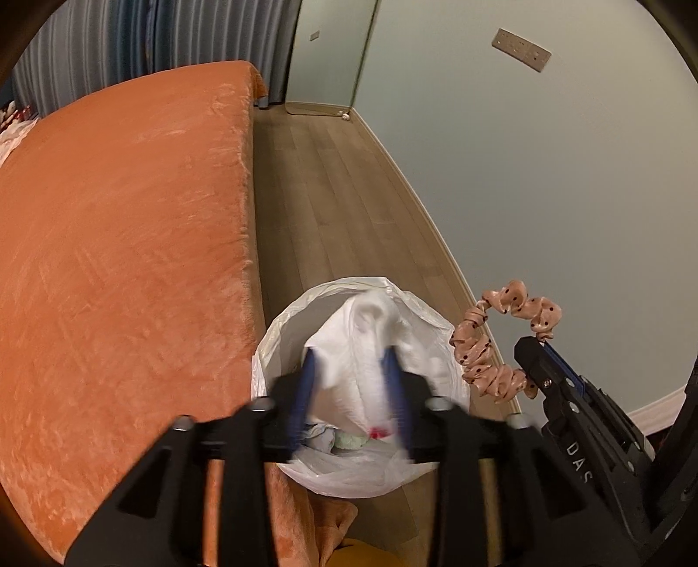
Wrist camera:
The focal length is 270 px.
Is it more than 87 cm from the camera to the surface at [348, 180]? Answer yes or no.
yes
Please give distance of the surface at [497, 432] from the surface at [309, 111].
205.2 cm
Need the camera-distance difference: the surface at [309, 111] minus the surface at [497, 432].
156.6 cm
Could you estimate how far the surface at [158, 355] is from the camera?
24.6 cm
How much greater is the camera distance to the surface at [402, 168] than to the surface at [281, 486]?
107.7 cm
distance from camera to the surface at [151, 279]?
28.9 cm
